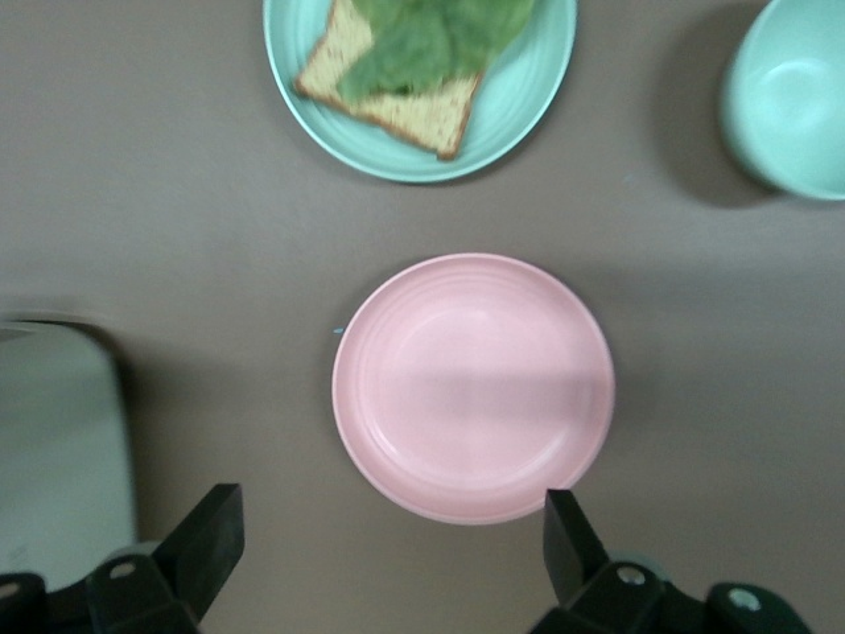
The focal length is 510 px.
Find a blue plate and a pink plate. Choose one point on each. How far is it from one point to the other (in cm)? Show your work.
Blue plate: at (520, 85), depth ≈ 34.4 cm
Pink plate: at (473, 383), depth ≈ 38.5 cm
Offset in the image plane ≈ 20.8 cm
Depth offset = 38.5 − 34.4 = 4.1 cm
Distance = √(offset in the image plane² + depth offset²) = √(20.8² + 4.1²) = 21.2 cm
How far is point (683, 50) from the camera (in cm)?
34.5
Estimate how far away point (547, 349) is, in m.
0.377
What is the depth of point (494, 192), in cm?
36.5
